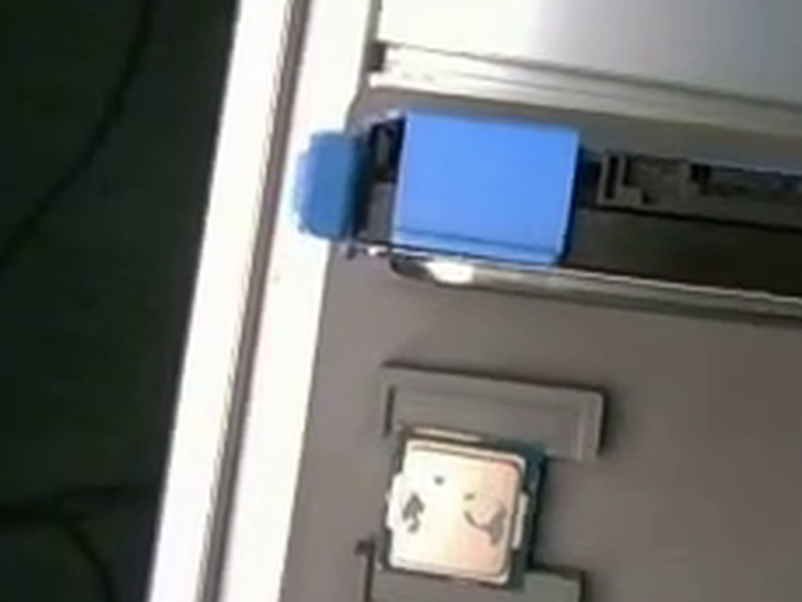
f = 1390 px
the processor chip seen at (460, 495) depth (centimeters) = 35
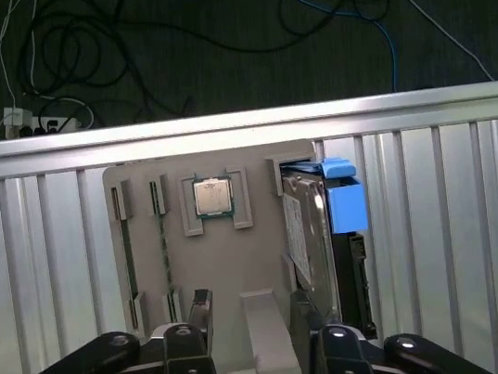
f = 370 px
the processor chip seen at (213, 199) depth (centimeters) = 35
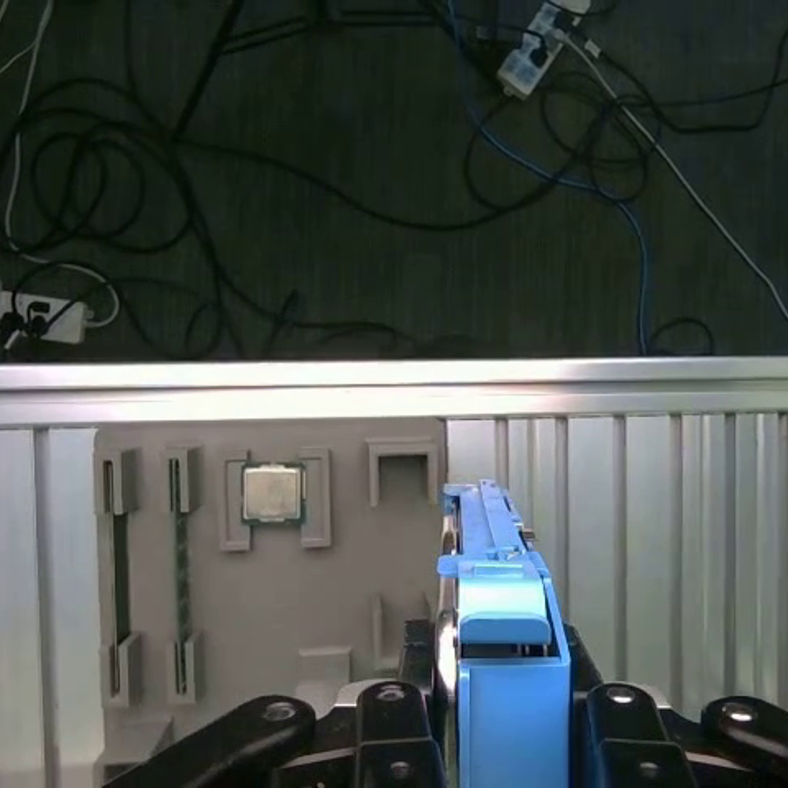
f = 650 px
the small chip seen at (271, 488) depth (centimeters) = 38
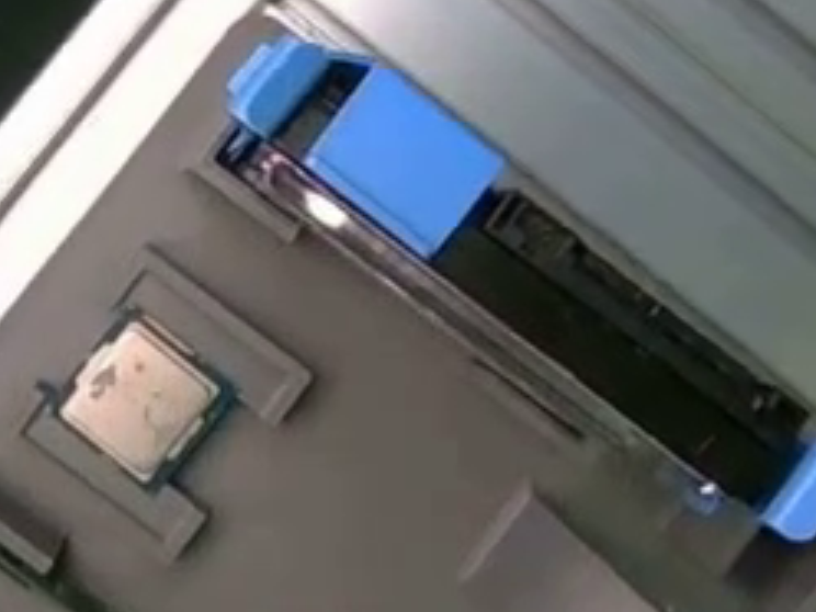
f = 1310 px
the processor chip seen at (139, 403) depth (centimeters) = 35
